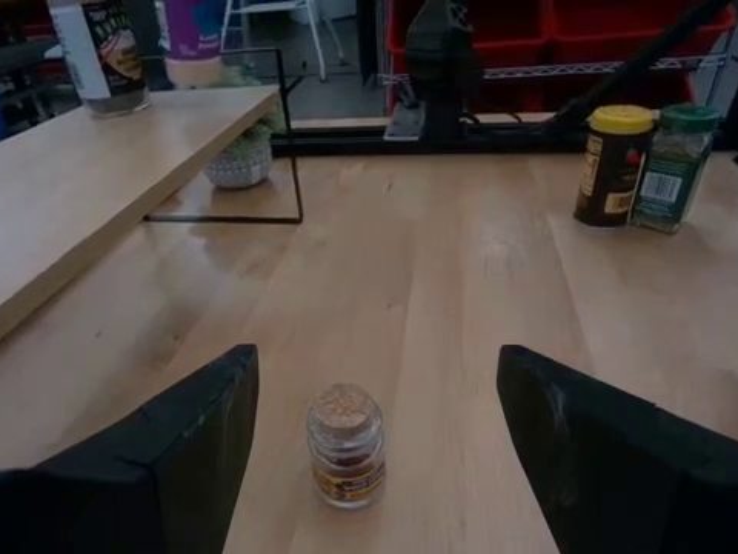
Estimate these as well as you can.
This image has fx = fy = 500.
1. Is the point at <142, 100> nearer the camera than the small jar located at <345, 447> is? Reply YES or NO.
NO
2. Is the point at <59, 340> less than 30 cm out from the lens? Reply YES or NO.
NO
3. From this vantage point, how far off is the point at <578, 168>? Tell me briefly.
Along the camera's viewing axis, the point at <578, 168> is 61.7 cm out.
